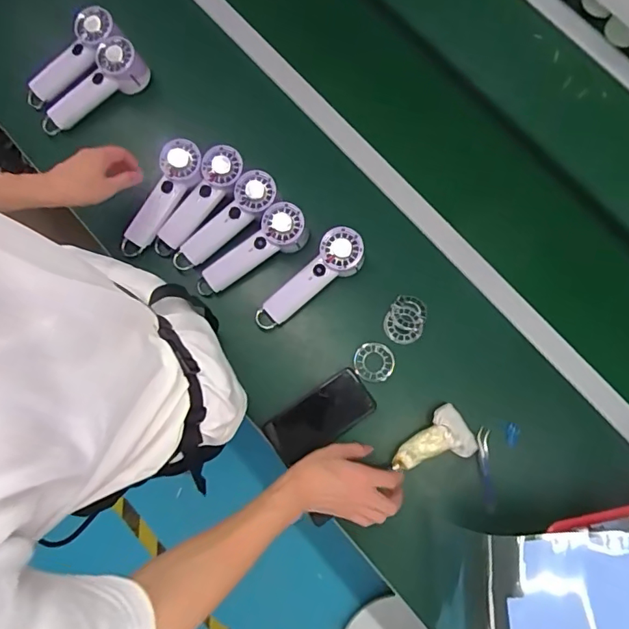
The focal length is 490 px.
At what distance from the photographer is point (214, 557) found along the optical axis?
0.48 meters

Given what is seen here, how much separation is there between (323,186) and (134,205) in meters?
0.31

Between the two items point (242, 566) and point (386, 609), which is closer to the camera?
point (242, 566)

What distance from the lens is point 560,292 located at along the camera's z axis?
92.3 cm

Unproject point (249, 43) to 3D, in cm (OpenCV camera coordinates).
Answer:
(-11.4, -47.3, 85.0)

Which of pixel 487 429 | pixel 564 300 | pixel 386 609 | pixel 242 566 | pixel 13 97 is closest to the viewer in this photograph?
pixel 242 566

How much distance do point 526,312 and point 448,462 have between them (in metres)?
0.26

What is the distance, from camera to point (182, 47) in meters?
0.87

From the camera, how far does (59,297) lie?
0.33 metres

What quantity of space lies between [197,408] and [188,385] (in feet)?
0.10

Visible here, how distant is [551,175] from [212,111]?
1.960ft

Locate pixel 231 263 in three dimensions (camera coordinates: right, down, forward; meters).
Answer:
(-0.126, -0.078, 0.742)

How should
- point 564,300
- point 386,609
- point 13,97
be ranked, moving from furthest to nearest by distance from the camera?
point 386,609, point 564,300, point 13,97

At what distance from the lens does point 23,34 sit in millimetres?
849

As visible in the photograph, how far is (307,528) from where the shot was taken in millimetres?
1371

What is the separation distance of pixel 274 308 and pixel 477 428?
0.35 metres

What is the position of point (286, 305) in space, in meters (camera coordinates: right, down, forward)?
(-0.043, -0.013, 0.742)

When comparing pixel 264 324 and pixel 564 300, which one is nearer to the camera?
pixel 264 324

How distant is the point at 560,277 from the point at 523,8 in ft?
1.69

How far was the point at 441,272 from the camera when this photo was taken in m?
0.76

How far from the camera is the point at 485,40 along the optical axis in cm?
109.1

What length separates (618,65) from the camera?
0.83 meters

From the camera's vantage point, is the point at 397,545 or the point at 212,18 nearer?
the point at 397,545
